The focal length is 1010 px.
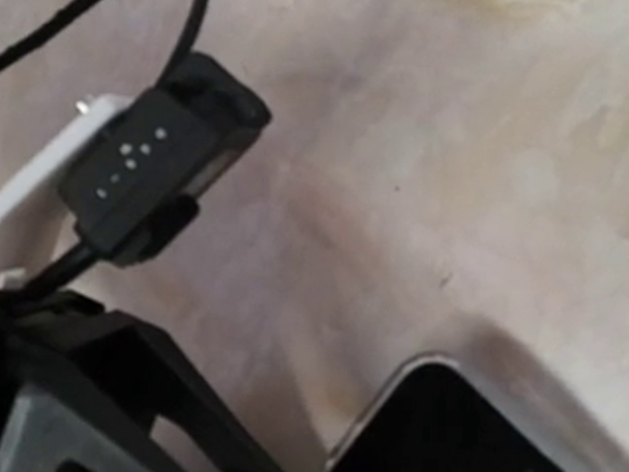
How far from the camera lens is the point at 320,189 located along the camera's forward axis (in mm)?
326

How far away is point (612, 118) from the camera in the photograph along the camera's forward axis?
0.27 m

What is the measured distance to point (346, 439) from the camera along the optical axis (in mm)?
270

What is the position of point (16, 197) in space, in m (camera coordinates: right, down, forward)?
(-0.069, -0.009, 0.229)

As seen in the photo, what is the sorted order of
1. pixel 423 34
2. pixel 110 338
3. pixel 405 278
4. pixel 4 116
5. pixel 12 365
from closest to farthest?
pixel 12 365 < pixel 110 338 < pixel 405 278 < pixel 423 34 < pixel 4 116

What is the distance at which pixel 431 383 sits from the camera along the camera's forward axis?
0.856 feet

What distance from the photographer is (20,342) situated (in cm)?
23.2

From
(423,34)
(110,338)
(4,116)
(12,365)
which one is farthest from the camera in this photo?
(4,116)

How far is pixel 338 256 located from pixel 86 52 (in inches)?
7.71

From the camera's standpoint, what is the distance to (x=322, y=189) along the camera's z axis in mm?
326

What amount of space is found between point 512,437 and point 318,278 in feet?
0.30

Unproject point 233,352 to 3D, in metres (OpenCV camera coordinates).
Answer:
(-0.026, 0.038, 0.326)

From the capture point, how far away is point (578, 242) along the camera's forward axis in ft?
0.86

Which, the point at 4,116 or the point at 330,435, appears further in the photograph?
the point at 4,116

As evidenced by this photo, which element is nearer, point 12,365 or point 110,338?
point 12,365

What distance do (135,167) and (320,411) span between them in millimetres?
101

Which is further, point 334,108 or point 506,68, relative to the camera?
point 334,108

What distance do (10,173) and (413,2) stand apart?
8.60 inches

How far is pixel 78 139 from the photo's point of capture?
0.770ft

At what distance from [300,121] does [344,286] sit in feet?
0.22

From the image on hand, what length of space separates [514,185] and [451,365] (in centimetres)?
5.6

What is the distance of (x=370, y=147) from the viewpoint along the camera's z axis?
319mm

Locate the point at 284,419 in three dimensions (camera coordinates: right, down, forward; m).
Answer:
(-0.009, 0.055, 0.303)
